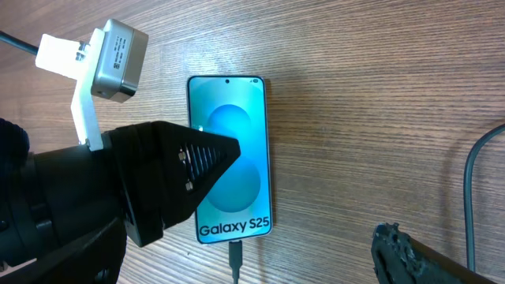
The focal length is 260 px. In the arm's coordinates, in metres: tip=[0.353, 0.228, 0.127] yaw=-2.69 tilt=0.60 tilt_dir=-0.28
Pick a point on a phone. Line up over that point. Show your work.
Phone: at (226, 98)
Where the gripper would land: (323, 177)
Error right in the picture ~ -0.075 m
Error up in the picture ~ 0.066 m
Picture right, in the arm's axes = (cos(yaw), sin(yaw)) = (cos(-2.69), sin(-2.69)) = (-0.900, -0.436)
Picture up, in the arm's axes = (-sin(yaw), cos(yaw)) = (0.436, -0.900)
Move = error right * picture right + error up * picture up = -0.075 * (-0.900, -0.436) + 0.066 * (0.436, -0.900) = (0.096, -0.027) m
New position = tip + move = (0.353, 0.228) + (0.096, -0.027) = (0.449, 0.201) m
Distance to move = sqrt(0.096**2 + (-0.027)**2) = 0.100 m
Lined up already (within 0.02 m)? 0.100 >= 0.02, so no
